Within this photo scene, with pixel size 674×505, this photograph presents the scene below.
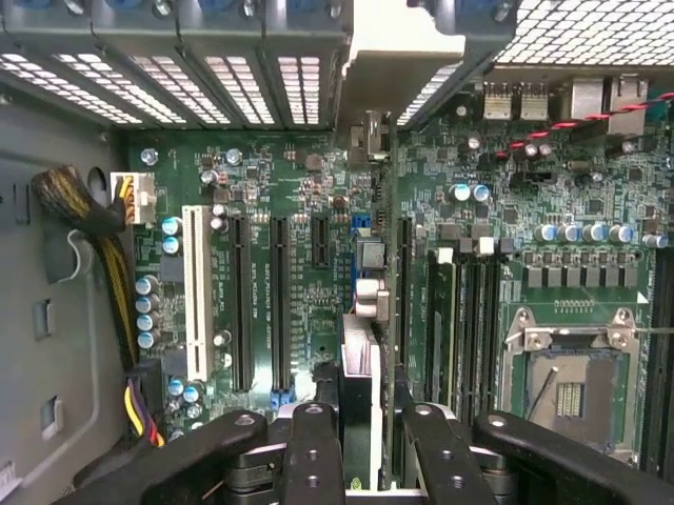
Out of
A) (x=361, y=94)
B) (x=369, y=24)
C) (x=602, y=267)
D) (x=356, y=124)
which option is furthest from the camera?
(x=602, y=267)

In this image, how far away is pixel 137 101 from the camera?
0.509 ft

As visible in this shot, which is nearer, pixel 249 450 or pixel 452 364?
pixel 249 450

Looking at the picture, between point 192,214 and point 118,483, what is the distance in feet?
0.45

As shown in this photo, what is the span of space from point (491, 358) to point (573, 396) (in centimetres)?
5.2

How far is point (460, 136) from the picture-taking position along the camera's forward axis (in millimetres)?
210

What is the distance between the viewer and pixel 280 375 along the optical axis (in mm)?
215

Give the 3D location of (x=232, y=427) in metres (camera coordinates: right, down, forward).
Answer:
(-0.025, 0.042, 0.101)

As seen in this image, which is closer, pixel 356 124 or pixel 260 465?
pixel 260 465

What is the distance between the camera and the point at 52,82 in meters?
0.13

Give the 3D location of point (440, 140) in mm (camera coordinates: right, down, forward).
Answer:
(53, -60, 210)

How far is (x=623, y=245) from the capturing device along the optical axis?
21.9 cm

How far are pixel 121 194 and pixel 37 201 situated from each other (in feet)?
0.11

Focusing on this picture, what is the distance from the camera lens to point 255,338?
215mm

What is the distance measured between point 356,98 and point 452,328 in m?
0.14

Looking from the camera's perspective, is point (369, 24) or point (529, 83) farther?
point (529, 83)

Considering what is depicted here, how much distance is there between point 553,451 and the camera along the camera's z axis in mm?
91

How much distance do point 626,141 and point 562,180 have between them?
3.3 cm

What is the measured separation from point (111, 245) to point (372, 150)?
0.425 ft

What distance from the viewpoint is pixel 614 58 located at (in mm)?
167

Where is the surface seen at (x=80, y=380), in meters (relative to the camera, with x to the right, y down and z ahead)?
(-0.109, 0.052, 0.175)

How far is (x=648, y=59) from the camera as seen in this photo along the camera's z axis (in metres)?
0.17

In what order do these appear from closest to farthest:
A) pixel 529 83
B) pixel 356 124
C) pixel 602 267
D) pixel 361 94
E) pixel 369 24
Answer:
pixel 369 24 < pixel 361 94 < pixel 356 124 < pixel 529 83 < pixel 602 267
